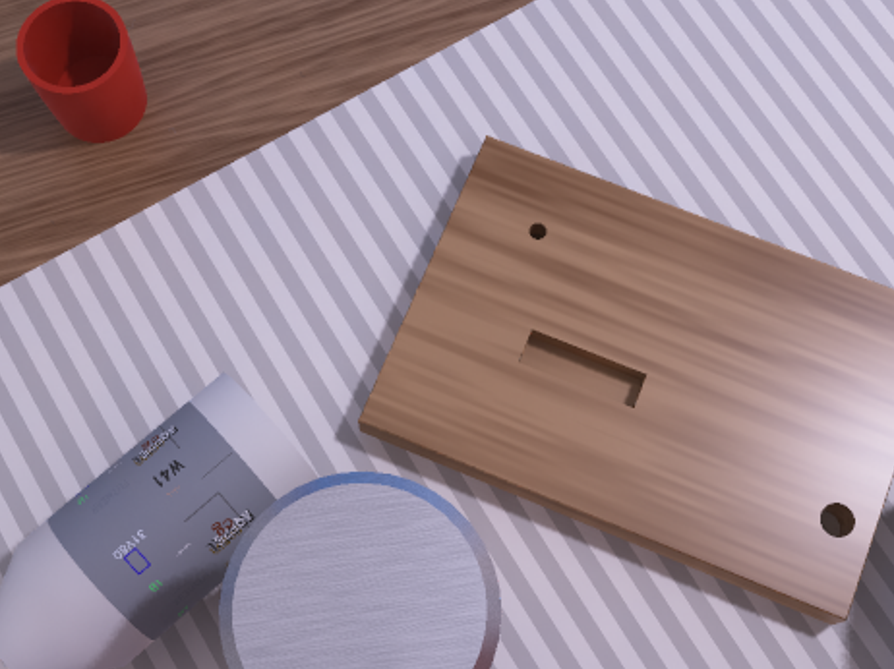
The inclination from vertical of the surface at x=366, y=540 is 90°.
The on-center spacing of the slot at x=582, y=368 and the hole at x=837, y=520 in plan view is 100 millimetres.
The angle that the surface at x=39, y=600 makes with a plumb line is 63°.
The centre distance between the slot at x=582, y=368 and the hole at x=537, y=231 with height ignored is 54 millimetres.
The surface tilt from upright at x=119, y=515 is 78°.
